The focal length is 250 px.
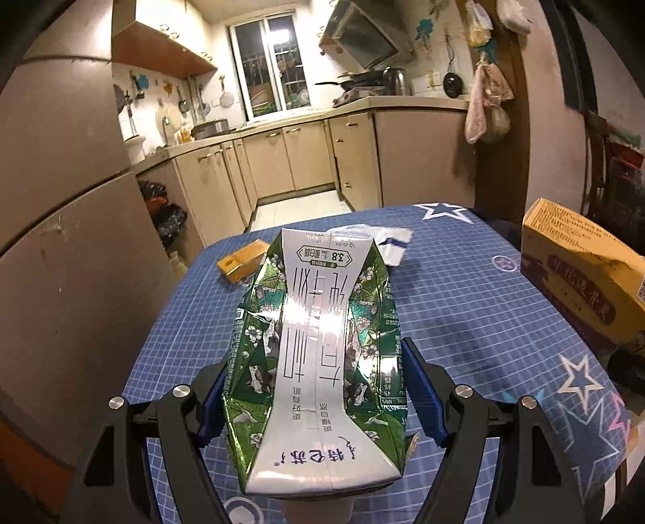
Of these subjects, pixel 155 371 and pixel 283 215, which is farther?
pixel 283 215

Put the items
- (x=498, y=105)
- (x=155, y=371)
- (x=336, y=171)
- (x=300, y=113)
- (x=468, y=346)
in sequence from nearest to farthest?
(x=468, y=346) < (x=155, y=371) < (x=498, y=105) < (x=336, y=171) < (x=300, y=113)

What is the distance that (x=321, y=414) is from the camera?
81 millimetres

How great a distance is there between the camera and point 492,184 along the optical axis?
86.5cm

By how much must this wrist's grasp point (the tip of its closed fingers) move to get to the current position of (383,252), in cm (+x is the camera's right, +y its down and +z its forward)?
(7.7, -6.1, 17.3)

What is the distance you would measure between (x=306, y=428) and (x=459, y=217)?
477 millimetres

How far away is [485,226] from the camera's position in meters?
0.382

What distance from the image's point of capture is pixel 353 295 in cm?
11.1

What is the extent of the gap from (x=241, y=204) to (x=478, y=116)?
160.1 centimetres

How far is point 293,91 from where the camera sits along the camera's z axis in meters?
2.264

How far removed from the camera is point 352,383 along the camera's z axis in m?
0.093

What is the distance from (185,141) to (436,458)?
246.1 cm

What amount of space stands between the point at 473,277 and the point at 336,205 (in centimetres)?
185.9

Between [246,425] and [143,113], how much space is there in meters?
2.058

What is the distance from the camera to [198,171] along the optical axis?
100.7 centimetres

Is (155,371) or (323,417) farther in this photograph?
(155,371)

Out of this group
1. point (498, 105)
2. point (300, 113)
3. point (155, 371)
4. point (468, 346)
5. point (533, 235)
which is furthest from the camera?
point (300, 113)

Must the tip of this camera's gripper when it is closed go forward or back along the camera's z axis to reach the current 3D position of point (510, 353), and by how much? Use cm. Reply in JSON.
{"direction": "forward", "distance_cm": 5.2}

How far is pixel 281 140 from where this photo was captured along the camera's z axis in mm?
2094

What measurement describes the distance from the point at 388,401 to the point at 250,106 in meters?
3.015

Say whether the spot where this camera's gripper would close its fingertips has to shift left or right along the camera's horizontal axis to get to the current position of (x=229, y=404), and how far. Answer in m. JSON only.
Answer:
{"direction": "left", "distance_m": 0.033}

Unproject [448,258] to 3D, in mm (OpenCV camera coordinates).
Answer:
(183, -22, 325)

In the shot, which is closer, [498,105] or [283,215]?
[498,105]

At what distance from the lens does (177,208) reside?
884 mm

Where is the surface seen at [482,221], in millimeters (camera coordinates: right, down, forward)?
(308, -100, 398)

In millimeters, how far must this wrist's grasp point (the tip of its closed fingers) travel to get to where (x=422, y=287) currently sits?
200

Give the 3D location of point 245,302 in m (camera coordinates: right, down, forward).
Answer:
(-0.034, 0.013, 0.104)
